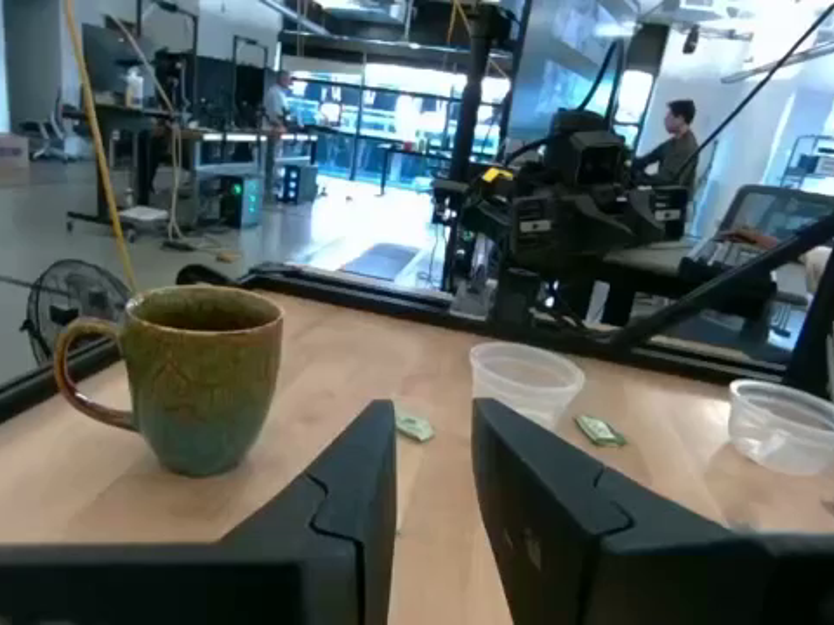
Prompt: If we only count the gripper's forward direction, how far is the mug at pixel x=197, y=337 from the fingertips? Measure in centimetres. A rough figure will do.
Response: Approximately 22 cm.

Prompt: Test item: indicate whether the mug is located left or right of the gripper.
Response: Left.

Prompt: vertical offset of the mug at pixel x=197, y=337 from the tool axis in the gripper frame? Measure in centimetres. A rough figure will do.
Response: Down: 7 cm.

